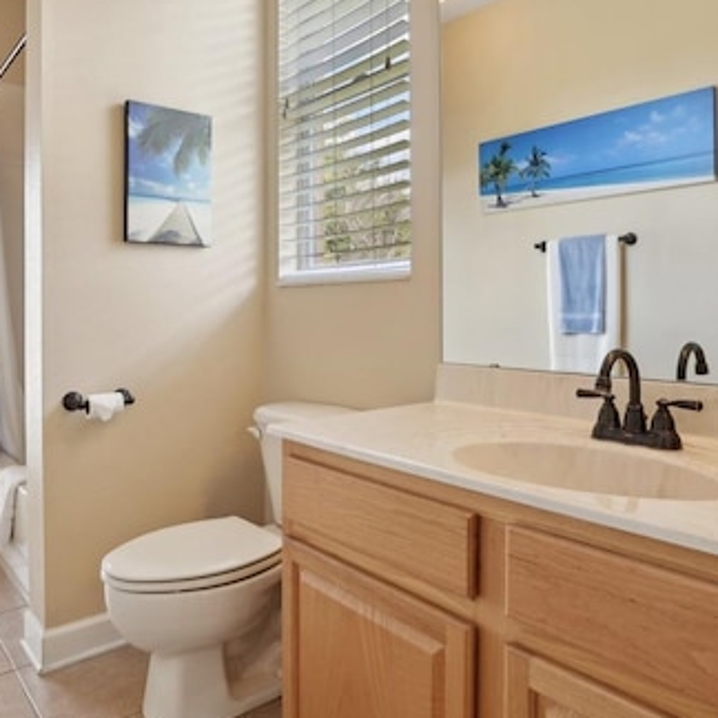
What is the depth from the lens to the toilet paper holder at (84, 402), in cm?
184.3
